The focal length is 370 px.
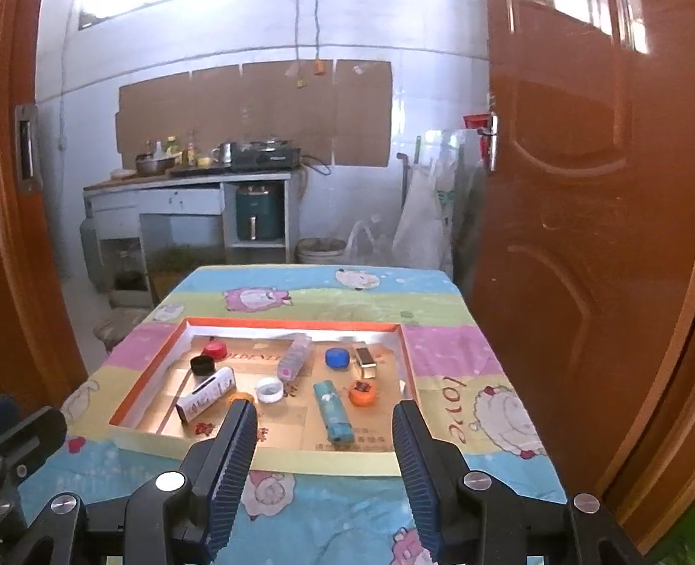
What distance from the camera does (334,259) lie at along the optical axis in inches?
76.81

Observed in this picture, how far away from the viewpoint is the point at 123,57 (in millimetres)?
1868

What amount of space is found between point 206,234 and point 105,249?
2.075 feet

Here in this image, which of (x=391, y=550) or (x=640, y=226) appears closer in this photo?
(x=391, y=550)

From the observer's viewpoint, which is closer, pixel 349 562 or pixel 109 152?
pixel 349 562

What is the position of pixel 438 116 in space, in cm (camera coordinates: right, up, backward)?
(55.3, 100.2, -206.5)

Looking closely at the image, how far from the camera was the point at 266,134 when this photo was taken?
2.10 m

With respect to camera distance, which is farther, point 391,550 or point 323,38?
point 323,38

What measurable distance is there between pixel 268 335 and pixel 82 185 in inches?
102.12

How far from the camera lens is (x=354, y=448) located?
1.067 feet

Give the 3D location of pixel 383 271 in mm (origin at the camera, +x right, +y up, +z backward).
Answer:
(75, 23, -768)

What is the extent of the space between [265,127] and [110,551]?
2304mm

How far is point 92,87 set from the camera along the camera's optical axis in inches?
75.96

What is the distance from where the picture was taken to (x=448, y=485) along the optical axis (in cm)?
7.5

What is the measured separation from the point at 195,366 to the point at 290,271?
14.57 inches

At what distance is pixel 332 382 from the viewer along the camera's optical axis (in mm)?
414

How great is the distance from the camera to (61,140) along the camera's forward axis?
2.05 metres

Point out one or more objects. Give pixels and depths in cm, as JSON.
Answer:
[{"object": "teal tube", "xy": [333, 409], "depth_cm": 35.5}]
